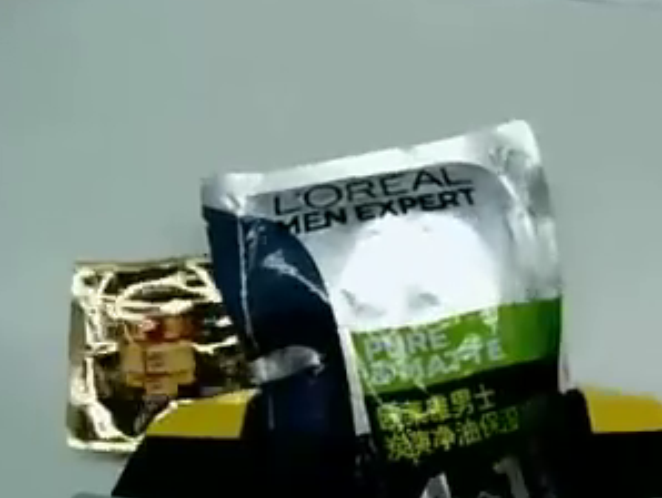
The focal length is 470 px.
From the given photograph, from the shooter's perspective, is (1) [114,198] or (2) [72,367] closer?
(2) [72,367]

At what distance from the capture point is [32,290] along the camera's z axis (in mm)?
160

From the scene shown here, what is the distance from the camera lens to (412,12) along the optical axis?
0.766 feet

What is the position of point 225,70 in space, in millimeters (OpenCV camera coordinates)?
(-55, -87, 218)

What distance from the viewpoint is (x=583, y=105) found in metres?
0.187

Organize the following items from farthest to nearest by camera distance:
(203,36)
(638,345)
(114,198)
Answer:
(203,36) > (114,198) > (638,345)

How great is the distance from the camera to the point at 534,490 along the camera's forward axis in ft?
0.351

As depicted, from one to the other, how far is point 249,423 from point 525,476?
7.4 cm

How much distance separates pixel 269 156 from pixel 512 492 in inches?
5.75

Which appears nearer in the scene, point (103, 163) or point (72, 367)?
point (72, 367)

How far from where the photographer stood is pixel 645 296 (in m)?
0.136

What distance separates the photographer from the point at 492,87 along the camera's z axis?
0.642 feet

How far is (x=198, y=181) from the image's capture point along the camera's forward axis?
181mm

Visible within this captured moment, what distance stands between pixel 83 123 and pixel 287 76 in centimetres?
10.8

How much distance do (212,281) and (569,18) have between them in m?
0.241

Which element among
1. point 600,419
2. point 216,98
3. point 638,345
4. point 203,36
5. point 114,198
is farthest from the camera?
point 203,36

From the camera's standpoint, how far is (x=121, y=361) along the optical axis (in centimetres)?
13.8

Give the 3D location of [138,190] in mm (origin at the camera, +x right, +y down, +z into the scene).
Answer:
(-79, -22, 181)

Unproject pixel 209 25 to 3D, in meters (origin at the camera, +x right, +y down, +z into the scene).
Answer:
(-0.074, -0.125, 0.243)

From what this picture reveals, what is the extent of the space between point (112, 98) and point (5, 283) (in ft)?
0.353

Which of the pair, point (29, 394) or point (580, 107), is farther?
point (580, 107)

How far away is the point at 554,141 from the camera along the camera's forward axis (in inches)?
6.93

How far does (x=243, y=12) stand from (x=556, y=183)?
0.651ft
